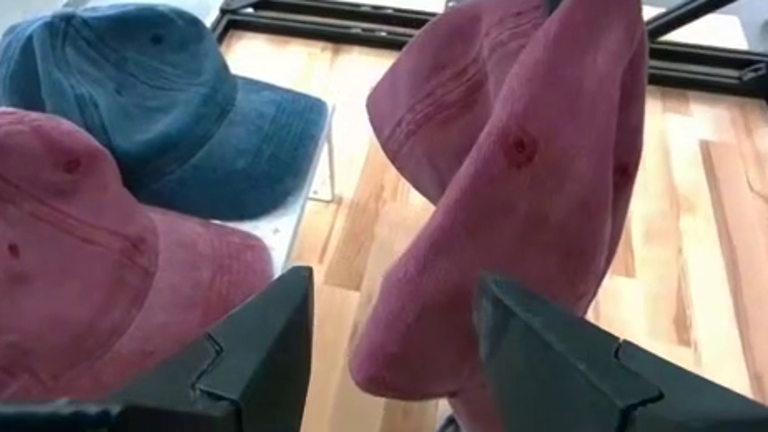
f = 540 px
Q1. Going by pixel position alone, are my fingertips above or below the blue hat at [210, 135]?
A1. Below.

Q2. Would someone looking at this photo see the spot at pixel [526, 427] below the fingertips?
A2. Yes.

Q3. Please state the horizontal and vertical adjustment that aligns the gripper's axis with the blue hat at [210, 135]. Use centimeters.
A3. 12 centimeters left and 3 centimeters down.

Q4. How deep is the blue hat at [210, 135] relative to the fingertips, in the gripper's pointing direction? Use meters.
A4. Roughly 0.31 meters.

